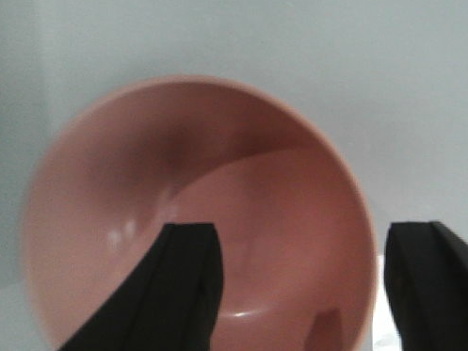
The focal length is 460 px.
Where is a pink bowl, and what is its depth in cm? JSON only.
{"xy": [178, 149], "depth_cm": 21.4}
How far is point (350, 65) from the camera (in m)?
0.233
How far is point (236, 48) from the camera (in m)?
0.239
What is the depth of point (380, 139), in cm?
23.1
